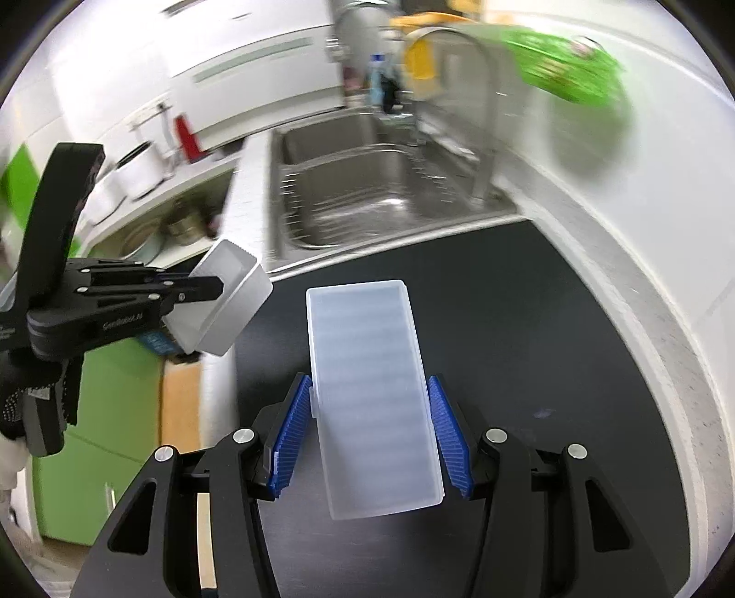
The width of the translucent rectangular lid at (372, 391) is 4.9 centimeters.
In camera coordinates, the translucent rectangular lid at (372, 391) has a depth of 11.6 centimeters.
